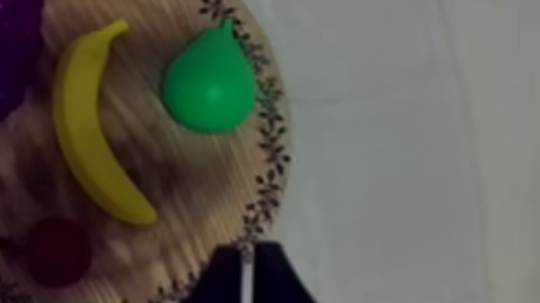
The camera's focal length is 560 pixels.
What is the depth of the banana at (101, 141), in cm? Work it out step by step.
True size ≈ 12.3 cm
Edges: (85, 35), (112, 214)
Size in pixels = √((112 − 85)² + (214 − 35)²) = 181 px
Distance from the camera = focal length × true size ÷ size in pixels = 560 × 12.3 ÷ 181 = 38.1 cm
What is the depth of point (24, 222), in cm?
35.6
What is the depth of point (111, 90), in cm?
38.7
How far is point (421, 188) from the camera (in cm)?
49.7
